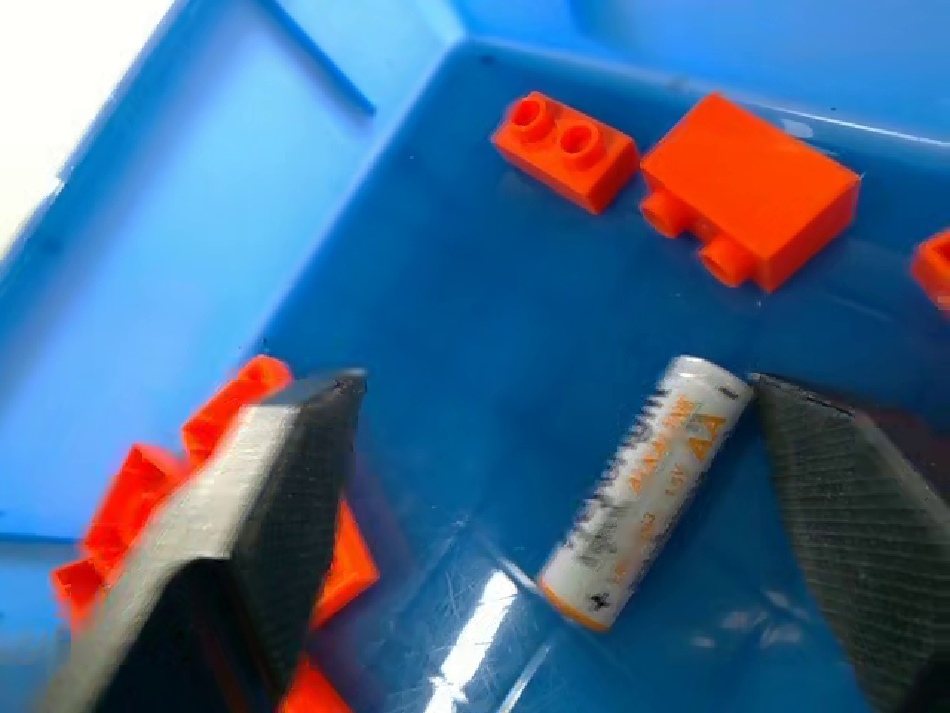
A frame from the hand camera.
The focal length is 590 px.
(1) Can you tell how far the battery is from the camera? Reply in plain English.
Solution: I'd estimate 10.1 cm.
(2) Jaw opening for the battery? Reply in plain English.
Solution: The battery: about 1.4 cm.
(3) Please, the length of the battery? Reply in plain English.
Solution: Roughly 5.1 cm.
